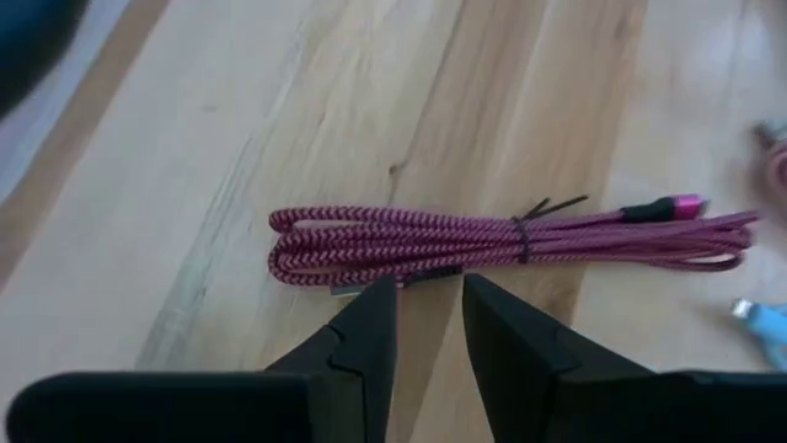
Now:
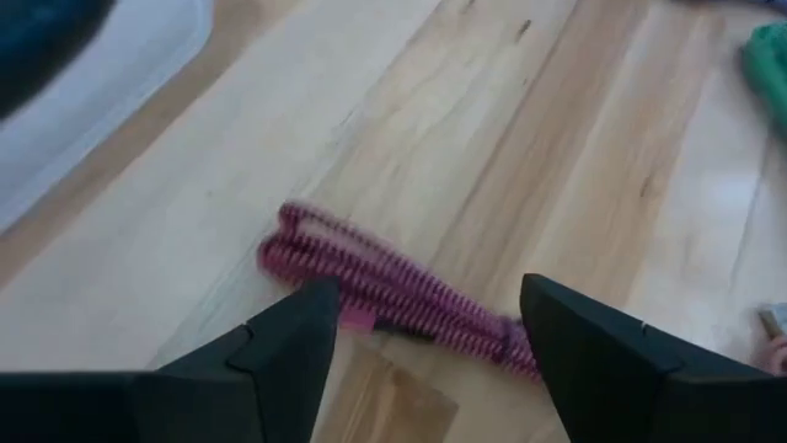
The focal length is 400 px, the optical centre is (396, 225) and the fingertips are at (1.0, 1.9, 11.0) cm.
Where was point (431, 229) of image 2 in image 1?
[398, 134]
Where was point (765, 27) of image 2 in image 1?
out of view
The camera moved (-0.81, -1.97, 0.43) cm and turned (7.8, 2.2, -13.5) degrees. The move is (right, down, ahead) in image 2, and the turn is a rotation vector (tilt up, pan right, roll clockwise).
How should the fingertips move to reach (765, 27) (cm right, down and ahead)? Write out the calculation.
Same point in image 1: out of view, so can't triangulate
Estimated depth ≈ 20.8 cm
Right of the camera ≈ 19.4 cm
Down from the camera ≈ -10.4 cm
Offset = (right, down, depth) - fingertips = (19.4, -10.4, 20.8) - (1.0, 1.9, 11.0) = (18.4, -12.3, 9.8) cm
If I closed now, would that point be between the fingertips? no
